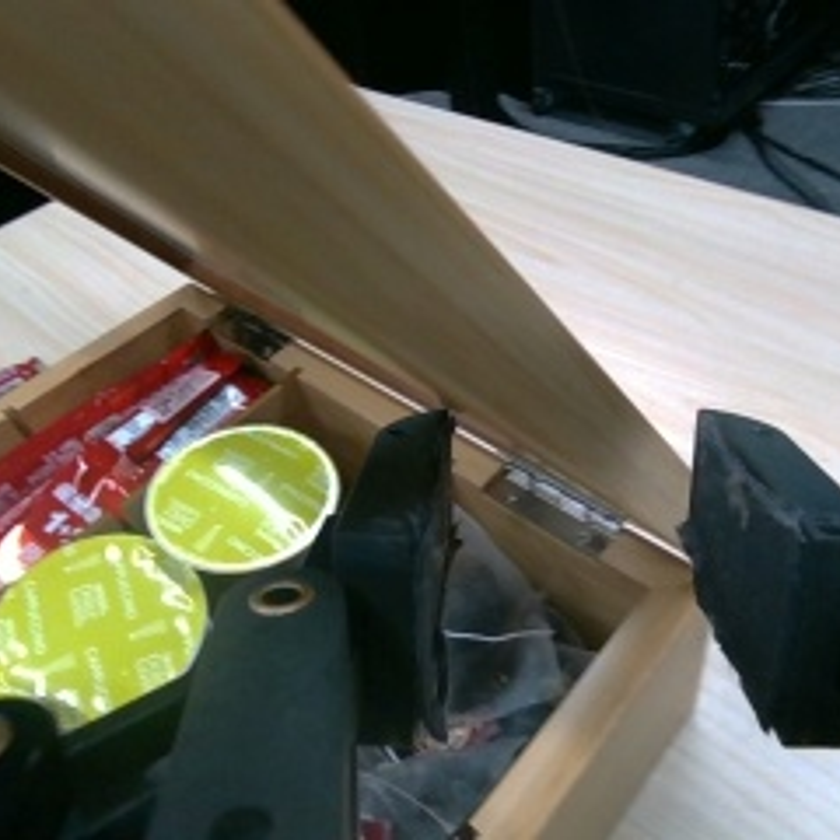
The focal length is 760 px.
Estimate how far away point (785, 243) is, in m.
0.405
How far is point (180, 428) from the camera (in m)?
0.248
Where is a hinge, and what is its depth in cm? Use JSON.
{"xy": [554, 505], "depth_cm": 20.4}
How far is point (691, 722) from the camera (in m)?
0.234
